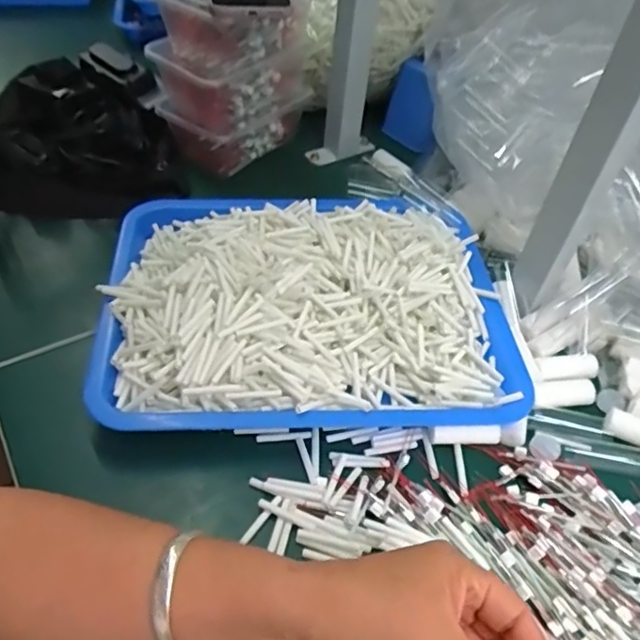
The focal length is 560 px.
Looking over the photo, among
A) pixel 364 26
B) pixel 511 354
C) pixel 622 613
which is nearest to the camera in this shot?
pixel 622 613

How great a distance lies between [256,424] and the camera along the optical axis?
1.286 ft

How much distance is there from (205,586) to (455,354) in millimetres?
267

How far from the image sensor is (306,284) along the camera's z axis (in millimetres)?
468

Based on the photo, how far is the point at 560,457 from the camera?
1.378 ft

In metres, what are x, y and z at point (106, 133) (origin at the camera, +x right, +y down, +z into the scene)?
(-0.218, -0.190, 0.566)

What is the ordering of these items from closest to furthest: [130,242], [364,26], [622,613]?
[622,613], [130,242], [364,26]

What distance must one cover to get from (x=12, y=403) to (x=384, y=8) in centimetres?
53.5

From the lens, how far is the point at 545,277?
483 millimetres

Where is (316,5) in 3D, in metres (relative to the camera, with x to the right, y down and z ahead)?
(-0.004, -0.361, 0.646)

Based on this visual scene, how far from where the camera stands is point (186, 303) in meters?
0.425

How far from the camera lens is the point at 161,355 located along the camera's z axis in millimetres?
406

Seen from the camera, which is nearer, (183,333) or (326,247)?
(183,333)

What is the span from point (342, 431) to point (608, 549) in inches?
7.42

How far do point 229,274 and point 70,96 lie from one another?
33.0cm

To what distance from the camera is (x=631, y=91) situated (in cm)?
37.0

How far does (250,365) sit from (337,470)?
0.096 meters

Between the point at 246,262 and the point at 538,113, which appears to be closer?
the point at 246,262

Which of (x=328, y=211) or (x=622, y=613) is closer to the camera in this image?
(x=622, y=613)

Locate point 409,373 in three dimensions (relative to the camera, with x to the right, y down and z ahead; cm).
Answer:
(7.1, 4.2, 45.1)

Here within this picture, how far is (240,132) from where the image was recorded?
0.592 meters

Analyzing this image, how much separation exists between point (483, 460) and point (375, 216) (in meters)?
0.232

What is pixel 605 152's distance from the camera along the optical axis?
0.401 m
